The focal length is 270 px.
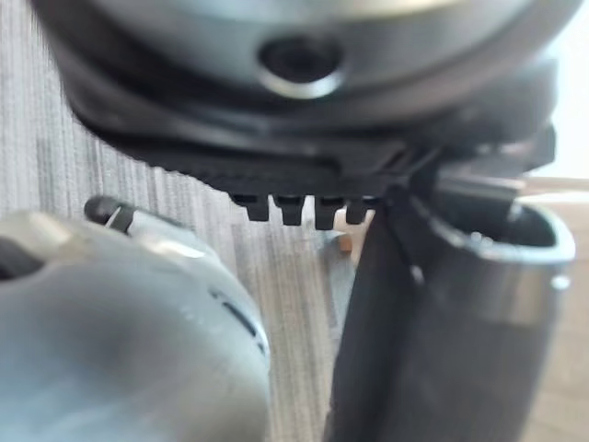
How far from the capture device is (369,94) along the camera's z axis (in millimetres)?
42

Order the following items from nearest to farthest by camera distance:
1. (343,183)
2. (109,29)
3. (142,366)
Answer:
(109,29), (343,183), (142,366)

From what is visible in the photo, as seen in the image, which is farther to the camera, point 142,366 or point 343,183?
point 142,366

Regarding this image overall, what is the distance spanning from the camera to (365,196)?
2.62 inches

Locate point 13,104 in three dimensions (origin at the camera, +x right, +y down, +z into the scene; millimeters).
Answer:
(-498, -219, 444)

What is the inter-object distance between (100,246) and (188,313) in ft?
0.15

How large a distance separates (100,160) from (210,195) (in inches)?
7.63

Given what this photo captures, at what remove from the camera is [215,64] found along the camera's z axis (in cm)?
4.2

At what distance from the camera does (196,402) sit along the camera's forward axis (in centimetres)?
10.6

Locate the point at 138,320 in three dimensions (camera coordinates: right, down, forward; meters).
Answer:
(-0.061, 0.032, 0.099)

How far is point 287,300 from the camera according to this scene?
60.2 centimetres

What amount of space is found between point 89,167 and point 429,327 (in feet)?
2.01

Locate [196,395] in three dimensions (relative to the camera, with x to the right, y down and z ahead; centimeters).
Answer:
(-4.4, 6.4, 10.8)

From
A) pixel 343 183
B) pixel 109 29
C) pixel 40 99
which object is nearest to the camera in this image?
pixel 109 29

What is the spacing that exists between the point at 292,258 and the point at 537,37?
587 millimetres

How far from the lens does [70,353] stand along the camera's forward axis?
78 millimetres

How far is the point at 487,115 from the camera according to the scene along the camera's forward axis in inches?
1.61

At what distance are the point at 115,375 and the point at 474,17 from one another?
0.12m

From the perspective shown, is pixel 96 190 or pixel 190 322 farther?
pixel 96 190

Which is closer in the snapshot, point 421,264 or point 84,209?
point 421,264

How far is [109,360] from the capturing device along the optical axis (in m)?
0.08

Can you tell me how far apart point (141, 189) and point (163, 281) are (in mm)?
473

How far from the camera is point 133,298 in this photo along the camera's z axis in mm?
103
